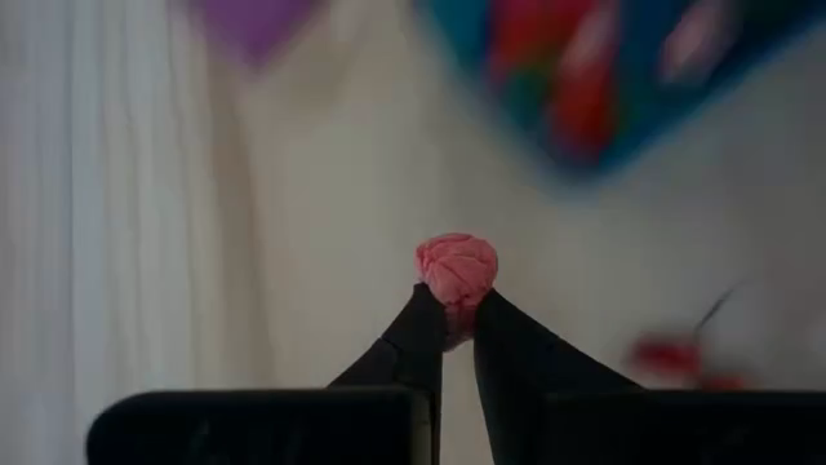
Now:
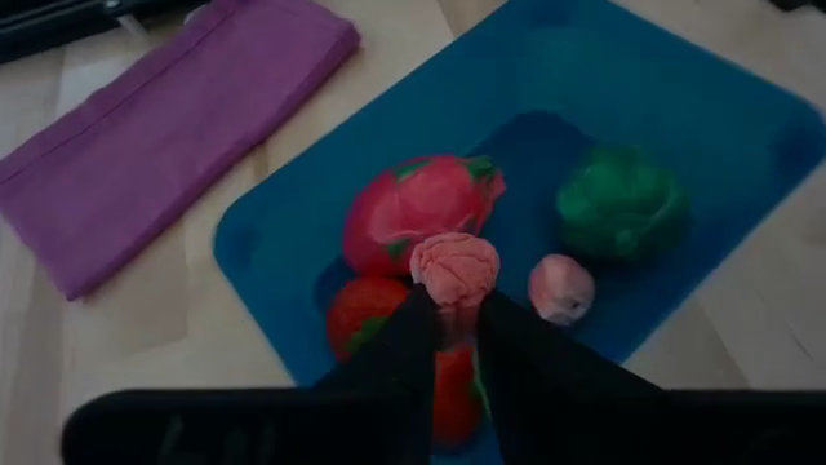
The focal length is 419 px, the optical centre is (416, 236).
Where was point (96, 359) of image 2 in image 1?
[270, 85]
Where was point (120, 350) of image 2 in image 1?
[289, 78]
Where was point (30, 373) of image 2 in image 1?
[220, 97]
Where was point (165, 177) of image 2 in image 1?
out of view
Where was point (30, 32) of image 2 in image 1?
out of view
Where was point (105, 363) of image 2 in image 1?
[278, 88]
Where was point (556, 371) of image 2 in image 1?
on the gripper
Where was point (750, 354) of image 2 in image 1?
out of view
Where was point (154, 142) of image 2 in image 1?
out of view
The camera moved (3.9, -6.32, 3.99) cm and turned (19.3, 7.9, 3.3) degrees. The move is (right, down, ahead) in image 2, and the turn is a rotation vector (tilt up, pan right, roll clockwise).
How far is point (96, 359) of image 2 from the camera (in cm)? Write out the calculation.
In image 1: (270, 85)
Lens distortion: small
Without the rotation = (270, 85) rotated by (-19.3, -7.9, -3.3) degrees = (207, 238)
Parallax in y = 238 - 359 = -121 px
Pixels from centre = 238 - 236 = 2 px
Depth = (focal length × move down - pixels from centre × move ahead) / parallax = (419 × (-6.32) - 2 × 3.99) / (-121) = (-2648.08 - 7.98) / (-121) = -2656.06 / (-121) = 22.0 cm
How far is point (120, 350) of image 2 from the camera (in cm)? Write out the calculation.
In image 1: (289, 78)
Lens distortion: small
Without the rotation = (289, 78) rotated by (-19.3, -7.9, -3.3) degrees = (228, 231)
Parallax in y = 231 - 350 = -119 px
Pixels from centre = 231 - 236 = -5 px
Depth = (focal length × move down - pixels from centre × move ahead) / parallax = (419 × (-6.32) - (-5) × 3.99) / (-119) = (-2648.08 - (-19.95)) / (-119) = -2628.13 / (-119) = 22.1 cm
